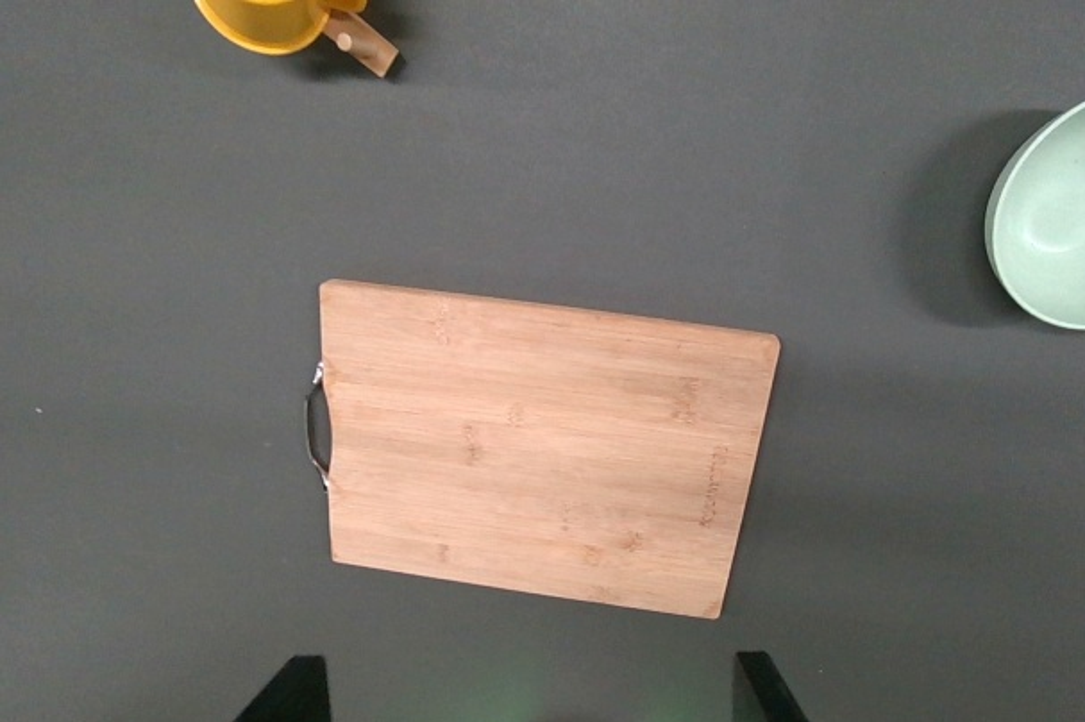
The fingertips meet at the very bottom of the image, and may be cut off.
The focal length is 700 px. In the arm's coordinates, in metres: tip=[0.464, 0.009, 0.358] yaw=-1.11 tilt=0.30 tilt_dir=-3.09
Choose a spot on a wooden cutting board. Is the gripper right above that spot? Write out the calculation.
Wooden cutting board: pixel (533, 447)
Where the gripper would land: (620, 348)
Gap right in the image ≈ -0.065 m
Gap up in the image ≈ -0.077 m
Image right, in the arm's axes = (cos(yaw), sin(yaw)) = (cos(-1.11), sin(-1.11)) = (0.445, -0.896)
Image up, in the arm's axes = (-sin(yaw), cos(yaw)) = (0.896, 0.445)
Move = gap right · image right + gap up · image up = -0.065 · (0.445, -0.896) + (-0.077) · (0.896, 0.445) = (-0.098, 0.024) m
Target = tip + move = (0.464, 0.009) + (-0.098, 0.024) = (0.366, 0.033) m
Distance to move = √((-0.098)² + 0.024²) = 0.101 m
Lined up (within 0.02 m)? 0.101 ≥ 0.02, so no
